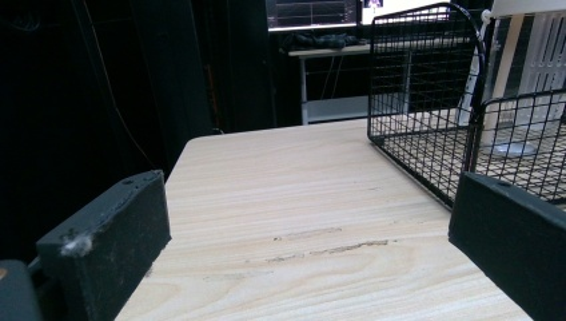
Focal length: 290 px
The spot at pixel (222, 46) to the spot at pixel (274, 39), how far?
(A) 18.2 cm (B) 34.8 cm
(B)
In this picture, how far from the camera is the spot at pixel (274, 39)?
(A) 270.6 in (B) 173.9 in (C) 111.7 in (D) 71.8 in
(D)
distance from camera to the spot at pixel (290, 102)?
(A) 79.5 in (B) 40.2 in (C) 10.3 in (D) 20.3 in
(A)
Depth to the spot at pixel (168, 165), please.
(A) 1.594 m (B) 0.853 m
(A)
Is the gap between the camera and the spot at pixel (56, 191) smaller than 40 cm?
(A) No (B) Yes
(A)
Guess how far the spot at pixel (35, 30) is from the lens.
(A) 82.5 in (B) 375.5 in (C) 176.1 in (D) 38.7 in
(D)
